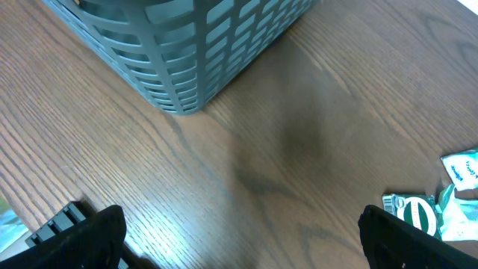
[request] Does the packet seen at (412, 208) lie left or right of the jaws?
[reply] right
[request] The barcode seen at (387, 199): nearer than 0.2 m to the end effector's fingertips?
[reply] no
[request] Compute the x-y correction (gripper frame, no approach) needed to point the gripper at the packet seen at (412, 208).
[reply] right 0.235 m, then down 0.162 m
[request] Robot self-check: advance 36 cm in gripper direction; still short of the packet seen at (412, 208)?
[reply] no
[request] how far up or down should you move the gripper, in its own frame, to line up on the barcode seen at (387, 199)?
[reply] down 0.158 m
